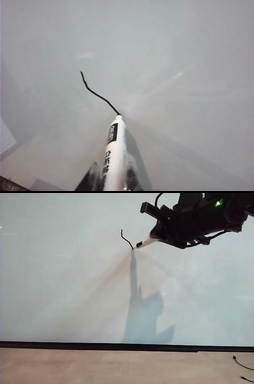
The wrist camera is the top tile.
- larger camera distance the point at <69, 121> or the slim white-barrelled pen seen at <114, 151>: point at <69, 121>
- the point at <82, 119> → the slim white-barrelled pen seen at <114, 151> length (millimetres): 153
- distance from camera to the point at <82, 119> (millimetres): 258
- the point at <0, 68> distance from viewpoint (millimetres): 290
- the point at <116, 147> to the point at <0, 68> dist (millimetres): 272
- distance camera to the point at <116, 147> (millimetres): 120
